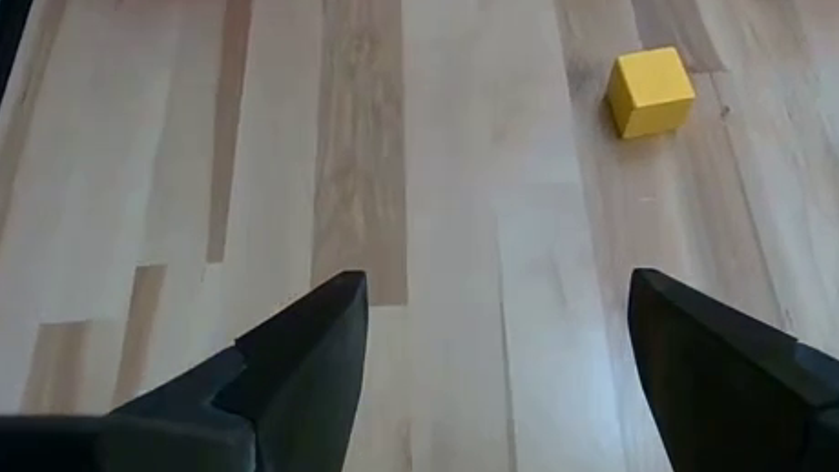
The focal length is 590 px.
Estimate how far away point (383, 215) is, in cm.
29.0
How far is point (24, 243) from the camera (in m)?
0.296
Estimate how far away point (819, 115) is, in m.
0.297
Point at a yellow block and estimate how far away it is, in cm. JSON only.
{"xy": [652, 90], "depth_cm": 27.5}
